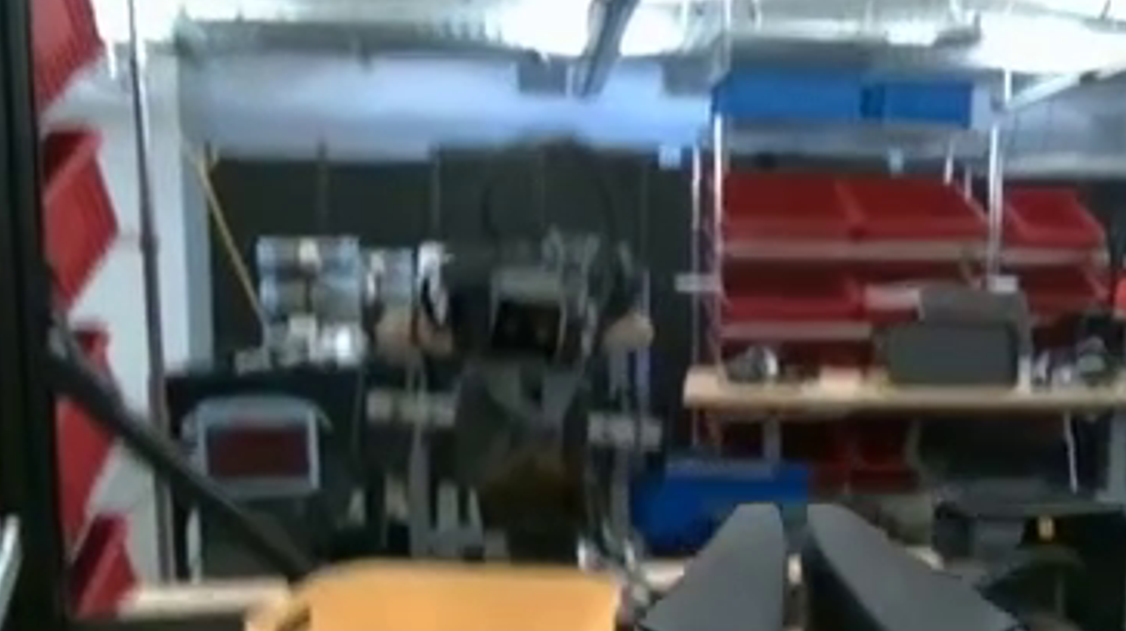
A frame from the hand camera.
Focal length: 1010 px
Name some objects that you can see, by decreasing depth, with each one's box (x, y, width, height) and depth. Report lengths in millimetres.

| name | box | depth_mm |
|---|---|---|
| red plastic bin | [1018, 266, 89, 56] | 3748 |
| red plastic bin | [1002, 186, 102, 65] | 3737 |
| red plastic bin | [841, 176, 146, 65] | 3665 |
| red plastic bin | [721, 266, 142, 59] | 3602 |
| red plastic bin | [721, 173, 133, 68] | 3598 |

